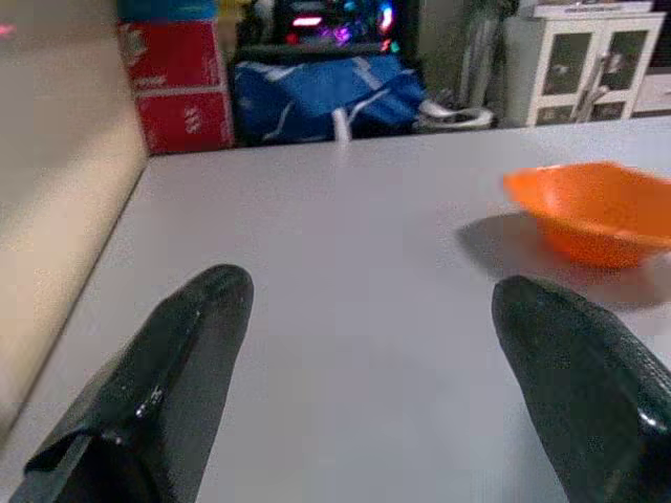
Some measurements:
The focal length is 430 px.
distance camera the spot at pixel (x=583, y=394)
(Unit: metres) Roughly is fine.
Roughly 0.07 metres
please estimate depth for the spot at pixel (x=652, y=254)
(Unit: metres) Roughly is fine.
Roughly 0.38 metres
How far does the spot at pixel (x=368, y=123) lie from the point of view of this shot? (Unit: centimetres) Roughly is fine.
Roughly 85 centimetres
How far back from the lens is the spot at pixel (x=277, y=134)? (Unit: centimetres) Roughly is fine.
Roughly 83 centimetres
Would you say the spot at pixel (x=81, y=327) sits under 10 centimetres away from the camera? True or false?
False
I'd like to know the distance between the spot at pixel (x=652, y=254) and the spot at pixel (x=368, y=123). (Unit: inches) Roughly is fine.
Roughly 23 inches
